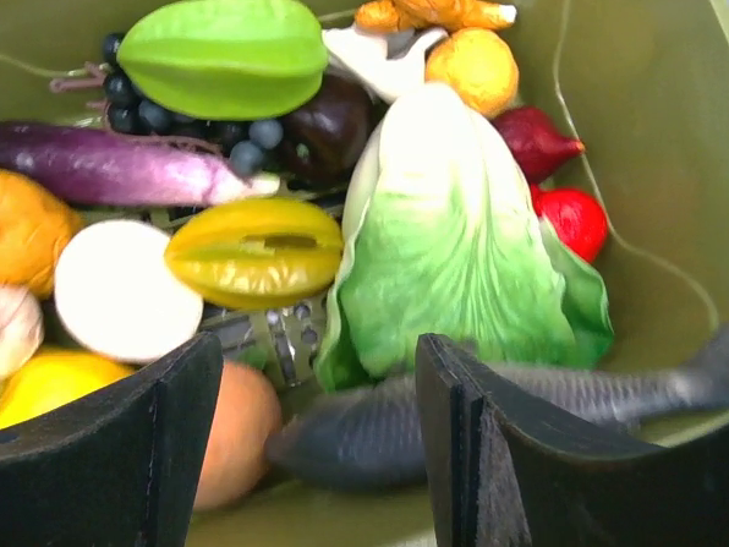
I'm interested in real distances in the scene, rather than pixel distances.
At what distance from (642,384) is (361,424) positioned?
0.352 feet

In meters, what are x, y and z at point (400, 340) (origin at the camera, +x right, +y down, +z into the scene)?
(0.016, 0.031, 0.242)

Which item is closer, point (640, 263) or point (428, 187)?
point (428, 187)

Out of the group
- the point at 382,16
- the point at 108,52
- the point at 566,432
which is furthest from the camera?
the point at 382,16

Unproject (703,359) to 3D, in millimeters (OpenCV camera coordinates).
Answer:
(134, 34, 212)

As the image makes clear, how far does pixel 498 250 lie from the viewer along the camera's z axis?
9.89 inches

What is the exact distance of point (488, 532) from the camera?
3.20 inches

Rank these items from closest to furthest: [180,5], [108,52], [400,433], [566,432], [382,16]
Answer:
[566,432]
[400,433]
[180,5]
[108,52]
[382,16]

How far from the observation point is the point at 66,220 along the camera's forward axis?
271 mm

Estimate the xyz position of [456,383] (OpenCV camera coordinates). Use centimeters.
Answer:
(1.8, 2.1, 10.2)

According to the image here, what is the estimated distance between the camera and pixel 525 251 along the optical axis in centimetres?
25.6

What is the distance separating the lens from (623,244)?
29.5cm

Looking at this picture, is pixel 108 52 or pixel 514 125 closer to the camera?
pixel 108 52

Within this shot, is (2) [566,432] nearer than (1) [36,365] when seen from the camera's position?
Yes

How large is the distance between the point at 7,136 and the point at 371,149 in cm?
19.3

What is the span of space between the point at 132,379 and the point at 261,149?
200 mm

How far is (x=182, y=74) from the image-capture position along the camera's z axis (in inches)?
9.58

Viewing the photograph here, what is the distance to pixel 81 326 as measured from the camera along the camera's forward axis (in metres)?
0.255

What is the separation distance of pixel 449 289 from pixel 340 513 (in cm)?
10.6

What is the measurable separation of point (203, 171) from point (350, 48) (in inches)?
4.24

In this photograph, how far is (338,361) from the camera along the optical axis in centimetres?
25.2

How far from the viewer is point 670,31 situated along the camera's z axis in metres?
0.240

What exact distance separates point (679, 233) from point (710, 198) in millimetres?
24
